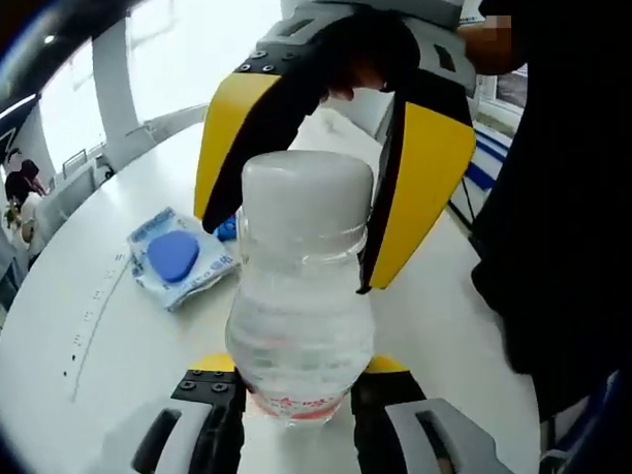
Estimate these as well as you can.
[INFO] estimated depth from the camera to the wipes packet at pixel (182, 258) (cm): 26.1
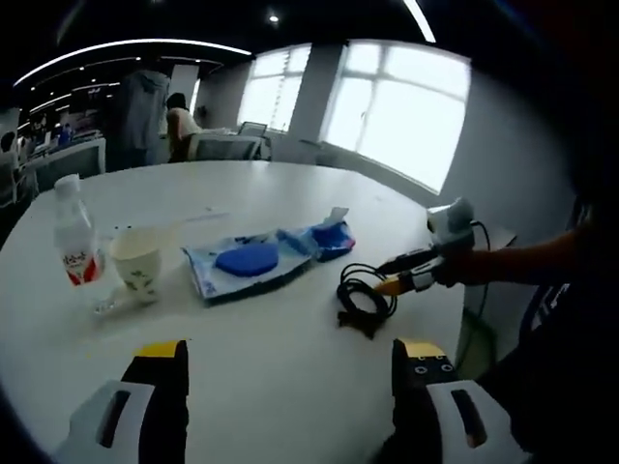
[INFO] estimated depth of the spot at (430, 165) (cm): 173.5
